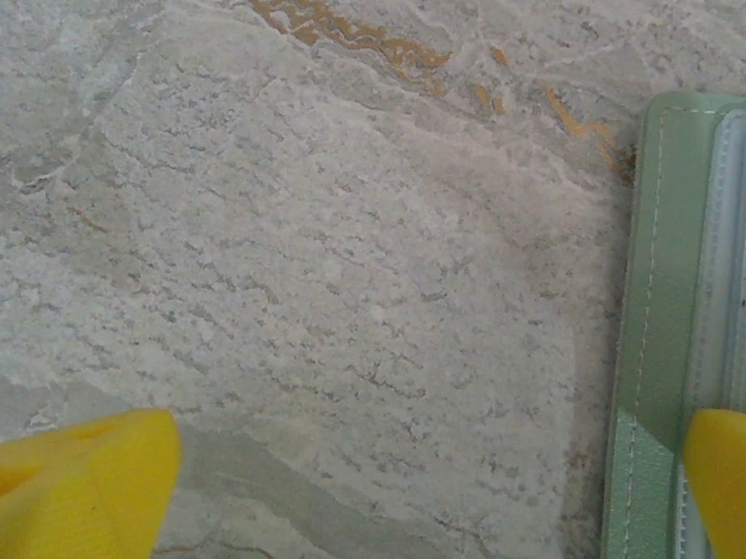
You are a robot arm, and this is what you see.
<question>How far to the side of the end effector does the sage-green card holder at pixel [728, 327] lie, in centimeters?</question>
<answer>Seen from the wrist camera, the sage-green card holder at pixel [728, 327] is offset from the fingertips by 5.6 centimeters to the right.</answer>
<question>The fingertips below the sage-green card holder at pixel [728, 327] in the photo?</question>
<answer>Yes.</answer>
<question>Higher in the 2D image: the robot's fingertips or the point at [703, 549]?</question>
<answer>In the 2D image, the robot's fingertips appear higher than the point at [703, 549].</answer>
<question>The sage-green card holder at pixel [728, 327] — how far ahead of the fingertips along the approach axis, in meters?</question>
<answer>In the gripper's forward direction, the gap from the tips to the sage-green card holder at pixel [728, 327] measures 0.011 meters.</answer>
